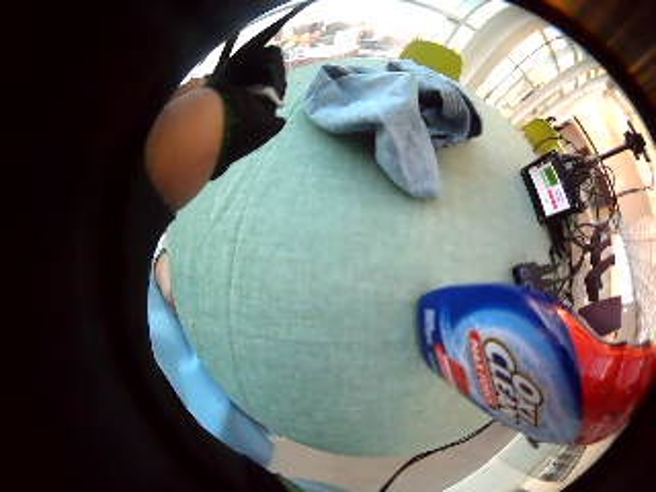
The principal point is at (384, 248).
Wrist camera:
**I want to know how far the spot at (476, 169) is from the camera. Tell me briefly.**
I'd estimate 22.7 cm.

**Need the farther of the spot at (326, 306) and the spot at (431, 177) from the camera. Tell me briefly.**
The farther one is the spot at (431, 177).

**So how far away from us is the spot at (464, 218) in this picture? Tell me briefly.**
The spot at (464, 218) sits about 19.3 cm away.

